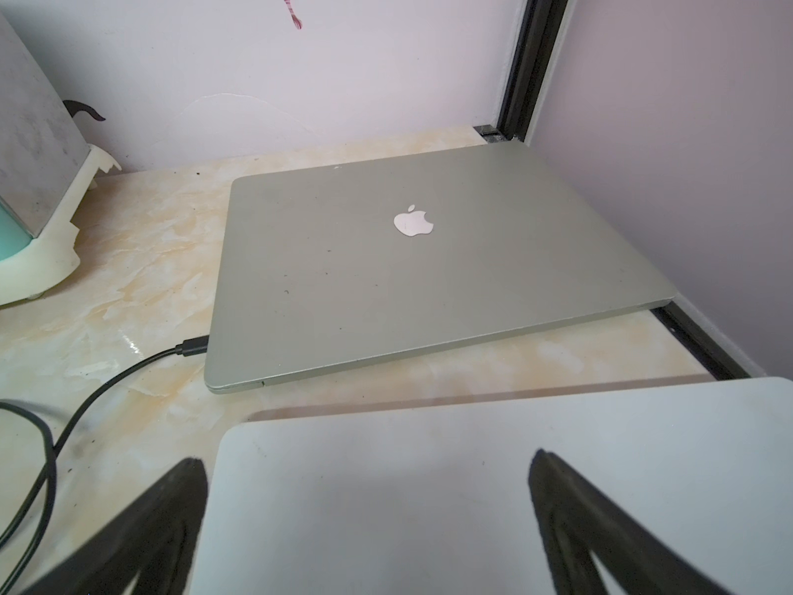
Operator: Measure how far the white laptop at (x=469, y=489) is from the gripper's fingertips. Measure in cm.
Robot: 8.7 cm
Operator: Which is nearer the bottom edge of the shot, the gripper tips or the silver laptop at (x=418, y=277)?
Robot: the gripper tips
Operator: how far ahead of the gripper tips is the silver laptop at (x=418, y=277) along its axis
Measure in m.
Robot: 0.165 m
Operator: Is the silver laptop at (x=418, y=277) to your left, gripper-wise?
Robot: no
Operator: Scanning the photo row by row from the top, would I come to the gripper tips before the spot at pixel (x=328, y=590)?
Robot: yes
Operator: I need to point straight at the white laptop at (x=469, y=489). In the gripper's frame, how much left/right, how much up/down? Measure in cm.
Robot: right: 4.7 cm, down: 6.2 cm
